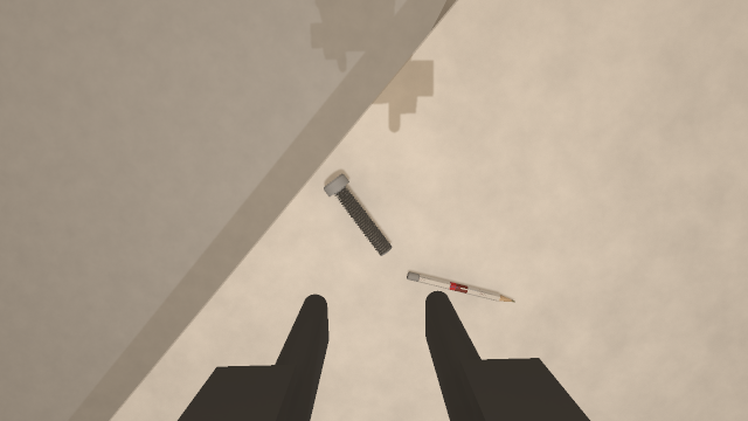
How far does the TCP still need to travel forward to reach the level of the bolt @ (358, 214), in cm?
approximately 29.7 cm
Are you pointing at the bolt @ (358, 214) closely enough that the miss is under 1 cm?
no
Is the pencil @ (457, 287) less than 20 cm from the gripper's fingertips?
no
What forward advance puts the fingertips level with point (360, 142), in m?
approximately 0.318 m
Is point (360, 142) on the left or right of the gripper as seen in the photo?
left
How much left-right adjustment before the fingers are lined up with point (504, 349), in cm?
right 17.8 cm
